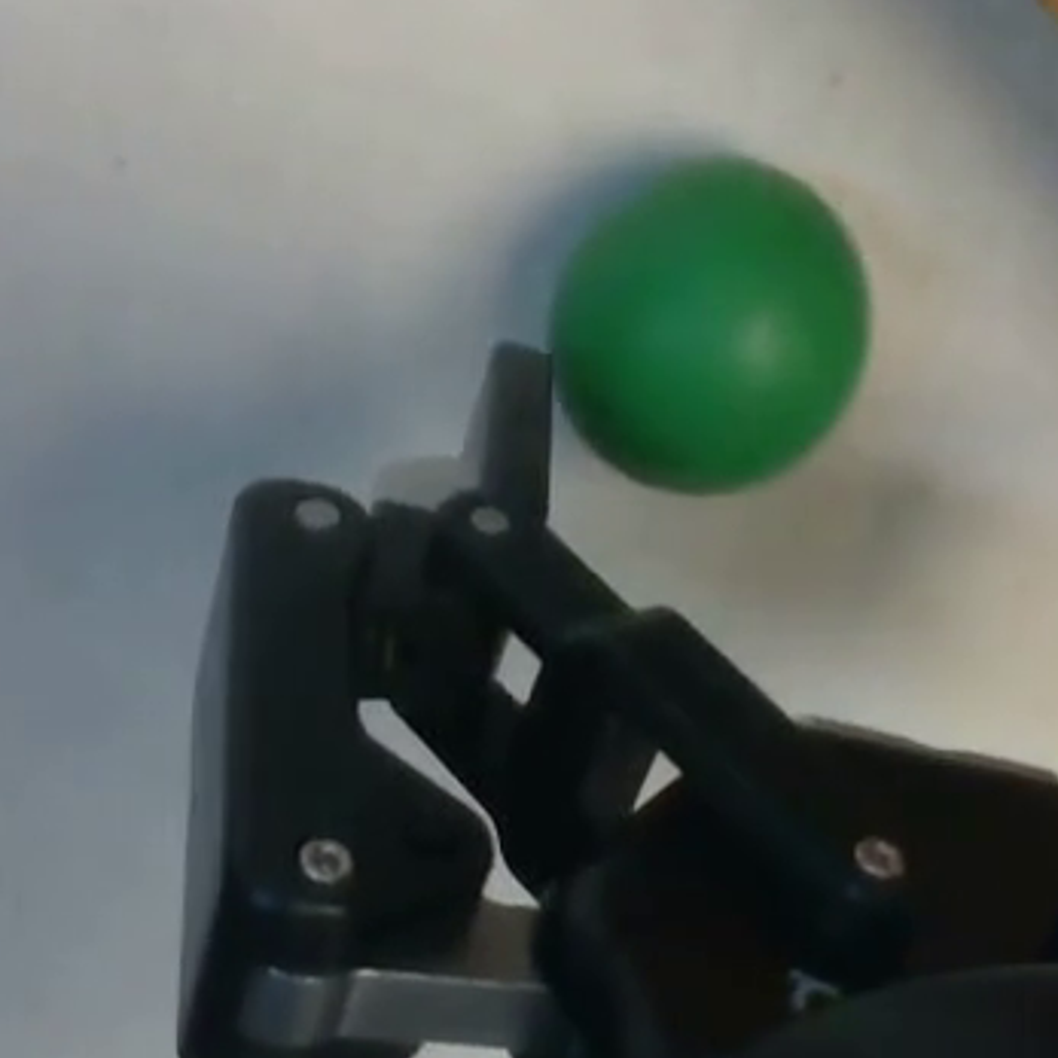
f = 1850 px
Do you know how wide the green ball at (711, 321) is (centimeters)? Round it. Tell me briefly.
Around 4 centimetres, I'd say.
Depth of the green ball at (711, 321) from the viewer (centimeters)? Round it. Tell me briefly.
I'd say 23 centimetres.
